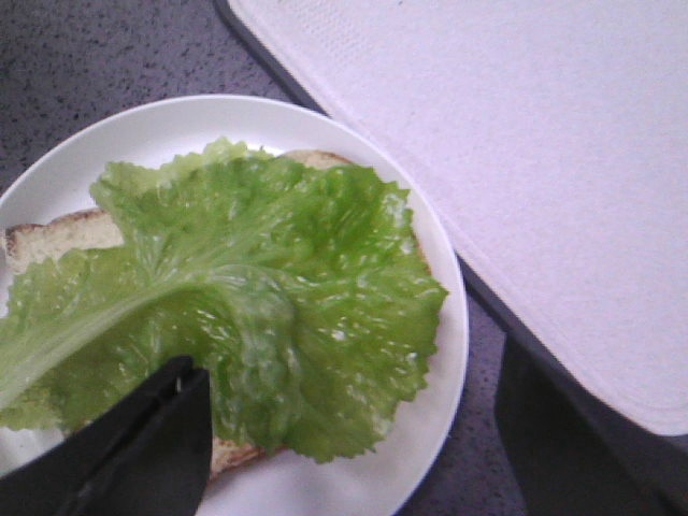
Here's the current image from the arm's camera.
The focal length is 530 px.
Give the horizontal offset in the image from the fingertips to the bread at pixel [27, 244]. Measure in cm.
left 11.7
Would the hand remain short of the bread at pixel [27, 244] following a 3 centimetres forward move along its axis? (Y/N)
Y
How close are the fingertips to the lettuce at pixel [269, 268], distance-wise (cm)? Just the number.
7.2
